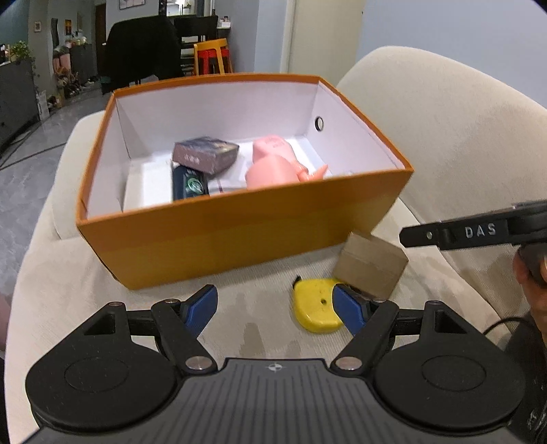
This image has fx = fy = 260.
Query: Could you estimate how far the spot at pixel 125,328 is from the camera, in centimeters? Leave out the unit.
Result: 7.1
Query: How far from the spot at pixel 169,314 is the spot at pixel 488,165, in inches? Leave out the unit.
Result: 15.9
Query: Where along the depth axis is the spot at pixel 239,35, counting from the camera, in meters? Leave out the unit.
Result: 1.645
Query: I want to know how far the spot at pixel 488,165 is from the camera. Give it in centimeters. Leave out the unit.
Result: 26.3
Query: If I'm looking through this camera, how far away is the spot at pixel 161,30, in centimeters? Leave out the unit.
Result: 131.5
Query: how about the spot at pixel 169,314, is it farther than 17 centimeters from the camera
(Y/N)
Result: N
